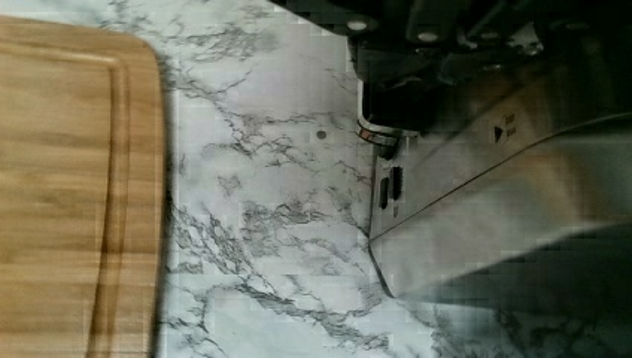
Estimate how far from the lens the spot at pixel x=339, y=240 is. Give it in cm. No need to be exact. 27
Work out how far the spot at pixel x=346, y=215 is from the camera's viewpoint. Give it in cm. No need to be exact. 27
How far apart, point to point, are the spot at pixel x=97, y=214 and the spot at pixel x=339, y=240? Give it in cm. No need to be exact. 13
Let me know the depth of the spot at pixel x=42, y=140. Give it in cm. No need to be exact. 23
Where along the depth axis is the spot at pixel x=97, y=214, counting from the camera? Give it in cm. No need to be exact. 22
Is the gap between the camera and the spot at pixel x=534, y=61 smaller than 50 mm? Nope
